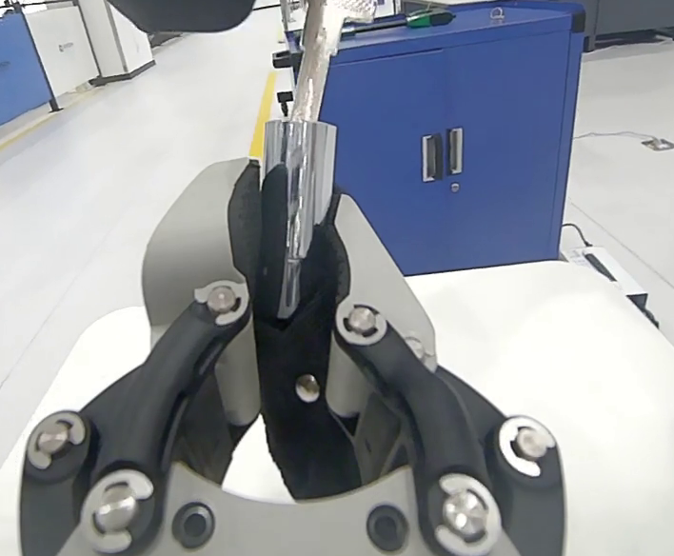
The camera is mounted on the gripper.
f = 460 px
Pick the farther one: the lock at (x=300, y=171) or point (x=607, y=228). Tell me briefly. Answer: Point (x=607, y=228) is more distant.
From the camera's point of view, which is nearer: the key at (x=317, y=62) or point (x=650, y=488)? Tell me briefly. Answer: Looks like the key at (x=317, y=62).
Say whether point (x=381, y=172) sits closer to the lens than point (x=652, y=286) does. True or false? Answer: true
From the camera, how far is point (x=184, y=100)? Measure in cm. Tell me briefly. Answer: Point (x=184, y=100) sits about 416.3 cm away.
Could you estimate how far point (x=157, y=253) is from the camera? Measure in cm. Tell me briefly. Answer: It's about 9.4 cm away.
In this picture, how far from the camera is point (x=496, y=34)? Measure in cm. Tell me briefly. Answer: Approximately 91.1 cm.
